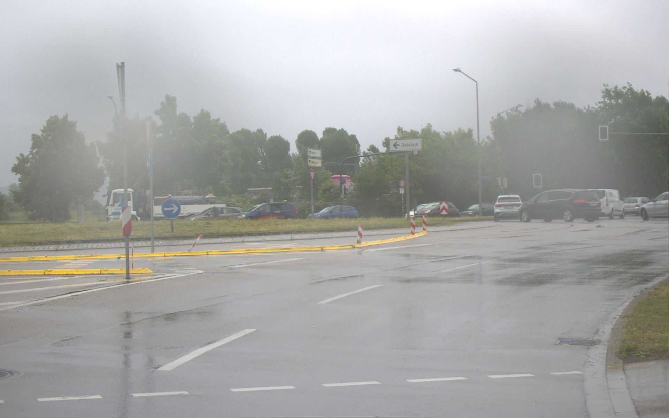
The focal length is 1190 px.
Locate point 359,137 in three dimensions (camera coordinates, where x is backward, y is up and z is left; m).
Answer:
(-45.04, 2.54, -1.02)

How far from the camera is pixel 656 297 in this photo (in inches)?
610

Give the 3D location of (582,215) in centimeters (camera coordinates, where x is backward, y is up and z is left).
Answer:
(-5808, -49, -1217)

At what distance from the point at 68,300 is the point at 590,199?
44019 millimetres

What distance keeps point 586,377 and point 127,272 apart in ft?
42.9

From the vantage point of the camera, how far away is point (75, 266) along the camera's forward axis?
23924 mm

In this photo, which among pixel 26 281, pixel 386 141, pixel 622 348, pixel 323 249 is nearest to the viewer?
pixel 622 348

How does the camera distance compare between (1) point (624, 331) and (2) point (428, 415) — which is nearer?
(2) point (428, 415)

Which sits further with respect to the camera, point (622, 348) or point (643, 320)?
point (643, 320)

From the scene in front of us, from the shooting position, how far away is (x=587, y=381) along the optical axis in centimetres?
984

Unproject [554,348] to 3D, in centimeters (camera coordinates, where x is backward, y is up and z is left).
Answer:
(-1186, -142, -221)

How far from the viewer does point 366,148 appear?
4555 centimetres

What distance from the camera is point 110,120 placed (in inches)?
808

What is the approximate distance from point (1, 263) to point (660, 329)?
16569 mm

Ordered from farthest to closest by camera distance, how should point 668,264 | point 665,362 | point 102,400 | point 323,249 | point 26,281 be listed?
point 323,249
point 26,281
point 665,362
point 102,400
point 668,264

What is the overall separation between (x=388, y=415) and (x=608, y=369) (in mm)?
3211

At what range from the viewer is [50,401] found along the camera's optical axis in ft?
28.4

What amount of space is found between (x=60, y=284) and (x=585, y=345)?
35.6ft

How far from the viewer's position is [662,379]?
9.99 meters

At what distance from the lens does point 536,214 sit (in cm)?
6054

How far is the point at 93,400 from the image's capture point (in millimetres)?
8649

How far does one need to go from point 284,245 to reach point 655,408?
73.4 ft

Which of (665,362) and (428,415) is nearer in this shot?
(428,415)
